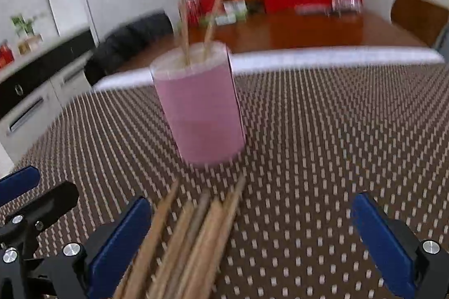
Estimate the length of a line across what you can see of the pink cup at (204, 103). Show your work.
Physical span ≈ 7.4 cm
Opposite edges: (164, 112), (236, 97)
Apparent span = √((236 − 164)² + (112 − 97)²) = 74 px
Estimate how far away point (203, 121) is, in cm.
23.5
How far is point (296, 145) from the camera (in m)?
0.27
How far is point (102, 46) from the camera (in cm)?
71.2
